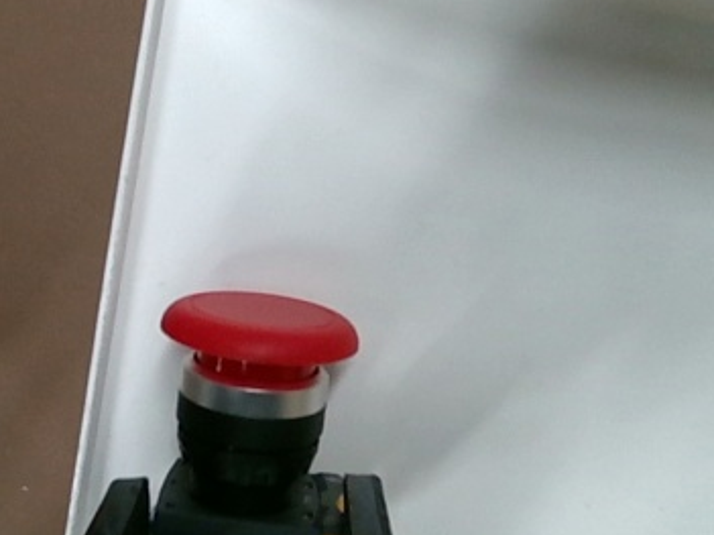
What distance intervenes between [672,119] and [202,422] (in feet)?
0.406

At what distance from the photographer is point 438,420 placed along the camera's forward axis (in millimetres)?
192

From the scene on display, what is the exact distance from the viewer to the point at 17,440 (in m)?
0.323

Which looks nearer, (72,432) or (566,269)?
(566,269)

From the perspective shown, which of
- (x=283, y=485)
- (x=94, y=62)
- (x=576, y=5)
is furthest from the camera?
(x=94, y=62)

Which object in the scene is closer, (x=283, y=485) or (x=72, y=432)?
(x=283, y=485)

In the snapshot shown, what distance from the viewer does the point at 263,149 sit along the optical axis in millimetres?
175

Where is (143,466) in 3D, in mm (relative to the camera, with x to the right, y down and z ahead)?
(-50, 47, 184)

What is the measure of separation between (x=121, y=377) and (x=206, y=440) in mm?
41

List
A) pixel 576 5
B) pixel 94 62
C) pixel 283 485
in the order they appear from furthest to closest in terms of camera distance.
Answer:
1. pixel 94 62
2. pixel 576 5
3. pixel 283 485

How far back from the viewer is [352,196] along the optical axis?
0.180 metres

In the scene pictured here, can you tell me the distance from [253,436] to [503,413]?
7.1cm

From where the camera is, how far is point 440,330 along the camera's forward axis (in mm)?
187

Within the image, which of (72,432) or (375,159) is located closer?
(375,159)

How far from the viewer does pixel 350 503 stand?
147mm

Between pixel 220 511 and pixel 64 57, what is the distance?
0.731 ft

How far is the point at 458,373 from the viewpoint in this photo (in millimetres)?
190

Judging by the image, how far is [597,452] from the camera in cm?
19.6

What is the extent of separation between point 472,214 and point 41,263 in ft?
0.669

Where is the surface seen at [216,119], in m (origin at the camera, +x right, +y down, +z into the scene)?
(-0.031, -0.033, 0.173)

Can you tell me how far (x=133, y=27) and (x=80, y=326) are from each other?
0.124 meters

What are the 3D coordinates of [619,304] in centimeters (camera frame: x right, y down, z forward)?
(6.1, 0.8, 18.9)

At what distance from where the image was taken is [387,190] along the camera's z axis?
0.180m
